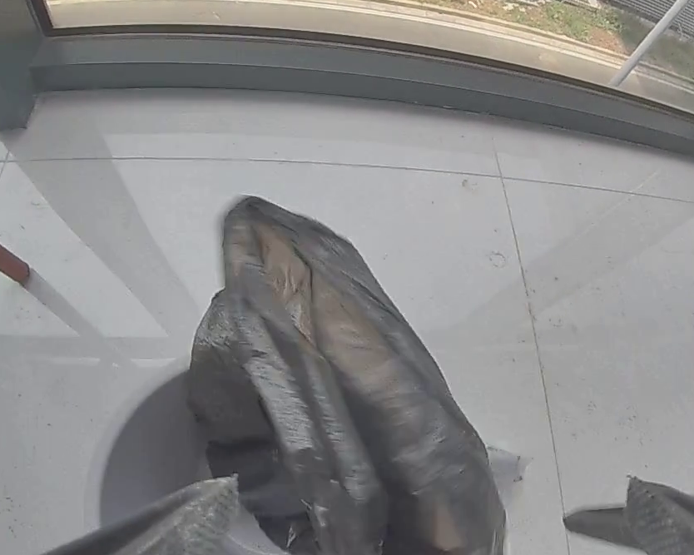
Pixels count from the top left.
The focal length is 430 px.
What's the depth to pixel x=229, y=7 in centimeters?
62
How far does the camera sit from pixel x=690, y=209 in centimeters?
74
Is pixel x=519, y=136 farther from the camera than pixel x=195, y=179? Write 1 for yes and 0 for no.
1
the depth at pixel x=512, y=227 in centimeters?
65
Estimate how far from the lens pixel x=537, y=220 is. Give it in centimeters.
66
